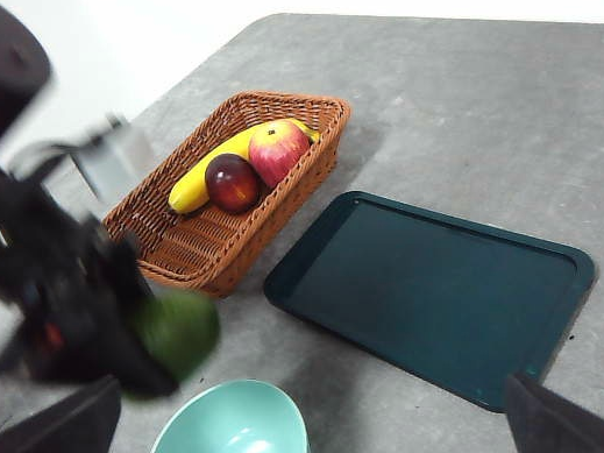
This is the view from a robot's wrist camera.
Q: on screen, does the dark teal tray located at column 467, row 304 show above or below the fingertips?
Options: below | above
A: above
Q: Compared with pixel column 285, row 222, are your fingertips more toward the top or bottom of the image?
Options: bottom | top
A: bottom
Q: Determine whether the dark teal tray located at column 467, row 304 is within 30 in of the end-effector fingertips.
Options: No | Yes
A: Yes
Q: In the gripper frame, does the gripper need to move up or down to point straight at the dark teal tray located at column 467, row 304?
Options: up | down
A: down
